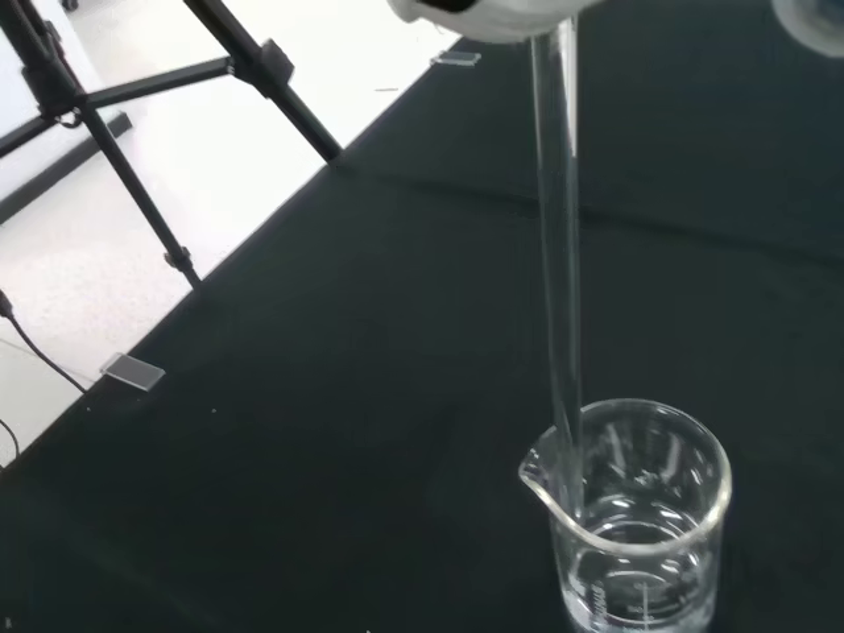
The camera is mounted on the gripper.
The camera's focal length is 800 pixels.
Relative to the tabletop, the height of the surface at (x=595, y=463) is 7.0cm.
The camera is 34.9cm above the tabletop.
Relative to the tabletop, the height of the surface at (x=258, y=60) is 8.5cm.
